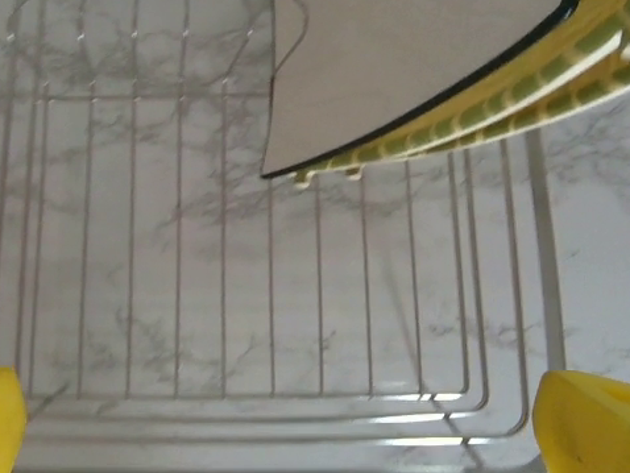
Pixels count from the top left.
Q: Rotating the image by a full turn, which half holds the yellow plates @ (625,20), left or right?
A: right
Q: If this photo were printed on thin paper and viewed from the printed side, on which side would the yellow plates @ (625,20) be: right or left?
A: right
